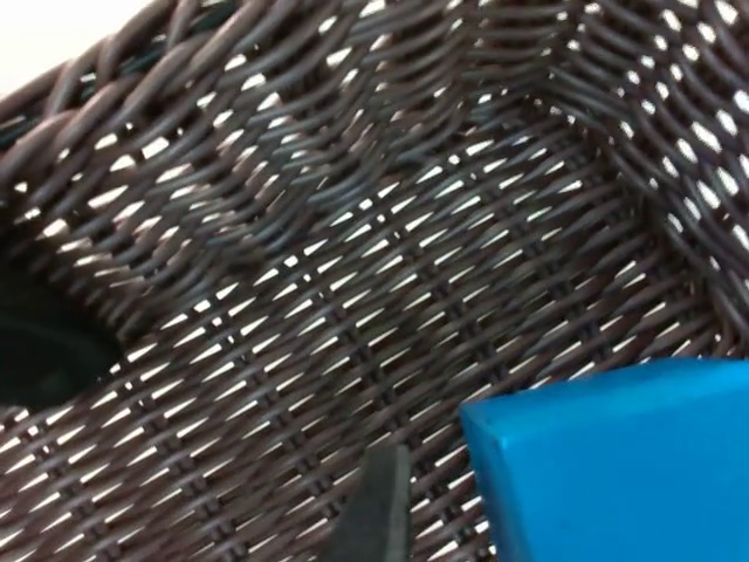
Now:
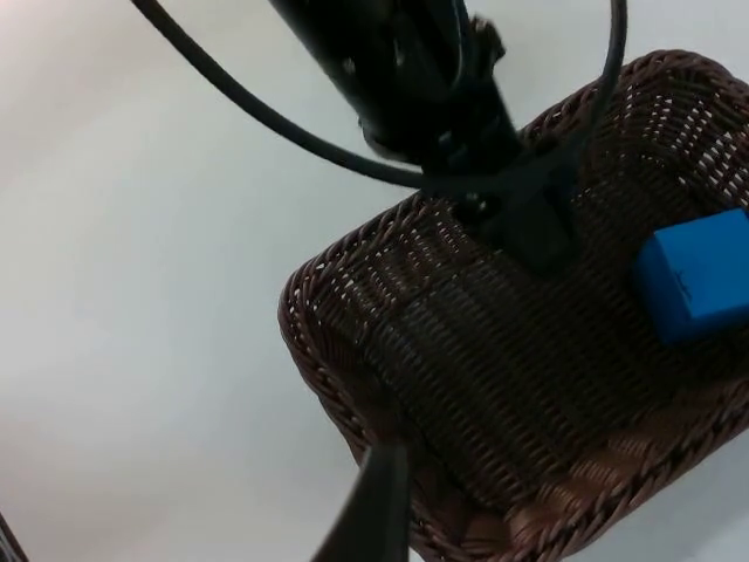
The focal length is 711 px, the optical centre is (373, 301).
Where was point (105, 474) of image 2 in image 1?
out of view
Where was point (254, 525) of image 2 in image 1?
out of view
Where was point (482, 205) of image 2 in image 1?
moved
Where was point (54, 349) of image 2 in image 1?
out of view
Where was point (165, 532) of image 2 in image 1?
out of view
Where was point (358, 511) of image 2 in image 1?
on the gripper
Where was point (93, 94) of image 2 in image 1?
out of view
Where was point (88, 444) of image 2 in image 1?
out of view
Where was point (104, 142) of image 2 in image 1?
out of view
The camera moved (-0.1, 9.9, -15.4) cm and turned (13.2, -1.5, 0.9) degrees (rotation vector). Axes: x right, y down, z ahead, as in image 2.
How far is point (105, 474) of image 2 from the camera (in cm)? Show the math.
Match in image 1: out of view, so can't triangulate
Estimated depth ≈ 41.6 cm
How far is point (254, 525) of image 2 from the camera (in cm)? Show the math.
Match in image 1: out of view, so can't triangulate
Estimated depth ≈ 40.1 cm
